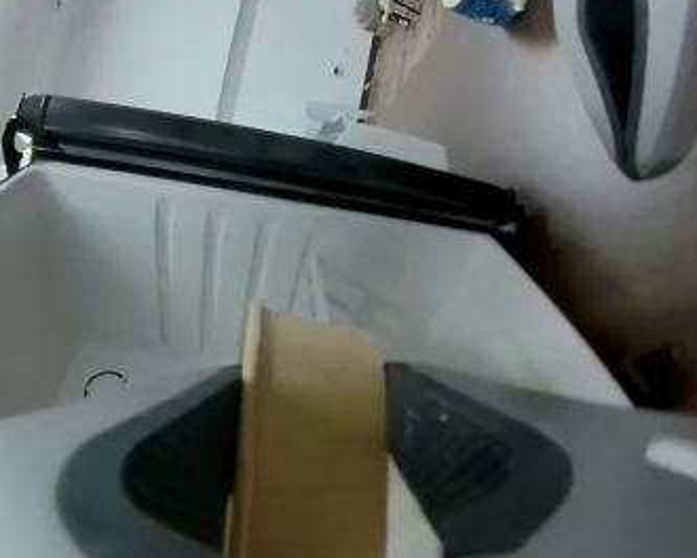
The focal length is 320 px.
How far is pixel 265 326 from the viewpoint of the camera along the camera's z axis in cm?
10.6

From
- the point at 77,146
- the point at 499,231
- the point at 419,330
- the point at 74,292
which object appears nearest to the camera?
the point at 77,146

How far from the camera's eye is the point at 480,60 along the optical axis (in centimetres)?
38.2

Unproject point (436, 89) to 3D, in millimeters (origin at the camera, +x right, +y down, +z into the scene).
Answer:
(163, -323, 490)

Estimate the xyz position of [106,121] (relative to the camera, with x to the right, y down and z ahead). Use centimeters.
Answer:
(-18.5, -11.4, 18.2)

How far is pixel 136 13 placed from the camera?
6.331 ft

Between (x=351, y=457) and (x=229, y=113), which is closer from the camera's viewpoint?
(x=351, y=457)

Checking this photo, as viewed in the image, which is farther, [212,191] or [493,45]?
[493,45]

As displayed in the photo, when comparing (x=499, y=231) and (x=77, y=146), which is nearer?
(x=77, y=146)

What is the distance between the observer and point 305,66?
8.777ft

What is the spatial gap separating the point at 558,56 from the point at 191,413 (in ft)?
1.398

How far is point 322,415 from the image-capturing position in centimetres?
9.9

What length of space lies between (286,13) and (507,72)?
3.204 meters

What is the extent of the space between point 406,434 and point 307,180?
0.207 meters

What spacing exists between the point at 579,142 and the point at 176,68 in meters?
3.267

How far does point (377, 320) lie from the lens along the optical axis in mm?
352

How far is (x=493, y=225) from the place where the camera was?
0.321m

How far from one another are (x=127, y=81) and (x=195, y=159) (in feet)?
10.603

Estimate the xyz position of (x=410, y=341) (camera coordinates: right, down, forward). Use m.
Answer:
(0.075, 0.076, 0.392)

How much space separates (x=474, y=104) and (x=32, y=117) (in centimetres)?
51.4

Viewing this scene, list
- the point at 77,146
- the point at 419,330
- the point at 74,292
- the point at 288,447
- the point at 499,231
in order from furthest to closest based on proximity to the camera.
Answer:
1. the point at 419,330
2. the point at 499,231
3. the point at 74,292
4. the point at 77,146
5. the point at 288,447

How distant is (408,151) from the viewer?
1.031 feet

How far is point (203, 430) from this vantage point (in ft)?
0.236
